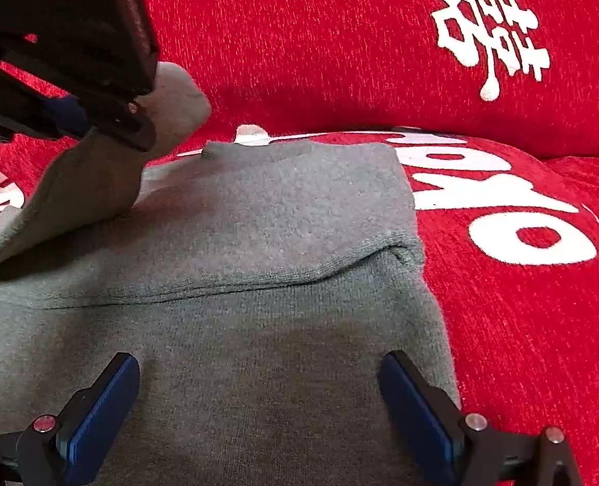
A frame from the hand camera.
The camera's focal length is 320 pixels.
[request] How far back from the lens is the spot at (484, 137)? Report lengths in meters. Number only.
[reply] 0.343
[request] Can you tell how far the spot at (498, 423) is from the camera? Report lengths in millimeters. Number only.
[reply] 90
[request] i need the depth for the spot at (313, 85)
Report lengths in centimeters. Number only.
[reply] 30.6
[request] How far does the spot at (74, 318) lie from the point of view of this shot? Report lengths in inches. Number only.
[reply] 5.7
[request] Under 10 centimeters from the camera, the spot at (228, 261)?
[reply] Nope
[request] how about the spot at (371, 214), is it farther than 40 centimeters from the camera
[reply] Nope
